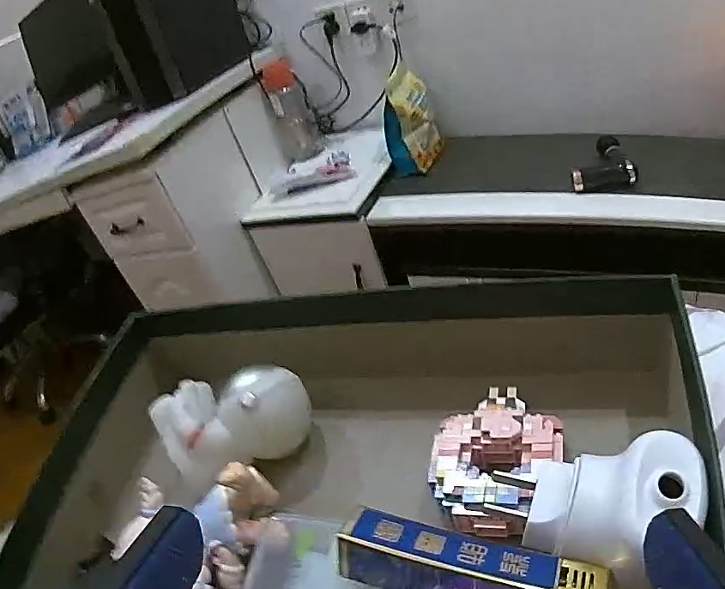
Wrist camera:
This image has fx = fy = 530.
(1) Between pixel column 364, row 129 and pixel column 347, row 473, how far is it?
A: 7.0 inches B: 24.9 inches C: 47.1 inches D: 13.2 inches
Solution: C
(2) Given pixel column 635, row 282 and pixel column 172, row 259, return the one farther from the camera.
A: pixel column 172, row 259 B: pixel column 635, row 282
Solution: A
(3) Which one is farther, camera-wise: pixel column 540, row 219 or pixel column 57, row 377?
A: pixel column 57, row 377 B: pixel column 540, row 219
Solution: A
